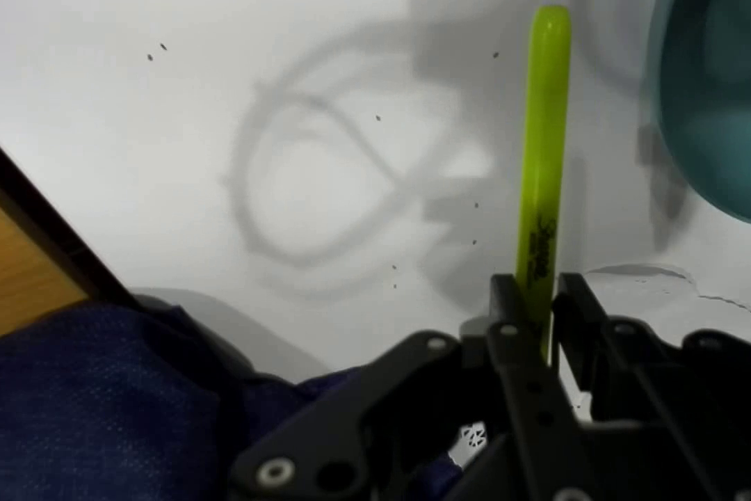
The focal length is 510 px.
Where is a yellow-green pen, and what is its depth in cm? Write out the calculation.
Location: (551, 26)
Edges: (522, 180), (560, 182)
Apparent size = sqrt((560 - 522)**2 + (182 - 180)**2) = 38 px
True size ~ 1.1 cm
Depth = focal length * true size / apparent size = 510 * 1.1 / 38 = 14.8 cm
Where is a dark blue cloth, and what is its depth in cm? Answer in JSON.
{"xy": [128, 416], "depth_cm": 27.8}
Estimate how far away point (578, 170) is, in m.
0.285
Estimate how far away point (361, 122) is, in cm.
27.4
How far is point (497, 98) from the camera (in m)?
0.265
